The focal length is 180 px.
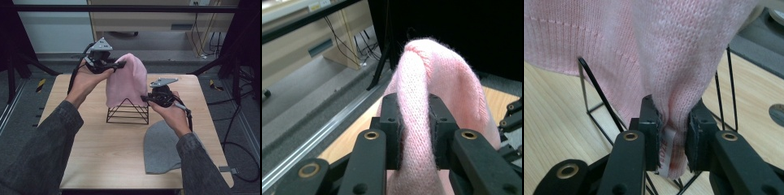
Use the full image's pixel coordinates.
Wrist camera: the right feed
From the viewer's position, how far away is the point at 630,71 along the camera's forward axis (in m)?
0.127

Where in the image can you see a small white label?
[667,152]

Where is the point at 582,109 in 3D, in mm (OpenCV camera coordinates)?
(-122, 22, 304)

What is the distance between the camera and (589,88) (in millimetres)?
334

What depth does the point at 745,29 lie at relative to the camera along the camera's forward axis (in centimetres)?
147.7

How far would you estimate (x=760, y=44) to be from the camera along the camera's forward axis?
1350 mm

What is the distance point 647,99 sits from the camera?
0.102 meters

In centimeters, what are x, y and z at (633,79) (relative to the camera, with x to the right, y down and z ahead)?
(-1.4, -1.3, 12.9)

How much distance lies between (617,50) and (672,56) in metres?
0.062

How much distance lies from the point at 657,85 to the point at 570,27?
0.084 m

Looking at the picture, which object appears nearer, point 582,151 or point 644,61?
point 644,61

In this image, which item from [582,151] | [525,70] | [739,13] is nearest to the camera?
[739,13]

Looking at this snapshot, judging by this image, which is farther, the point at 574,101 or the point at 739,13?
the point at 574,101

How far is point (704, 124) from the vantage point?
0.250ft

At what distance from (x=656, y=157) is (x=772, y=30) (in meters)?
1.809

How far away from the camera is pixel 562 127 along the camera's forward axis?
0.284 metres

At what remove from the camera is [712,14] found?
0.214 ft

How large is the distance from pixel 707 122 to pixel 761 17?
1936 millimetres
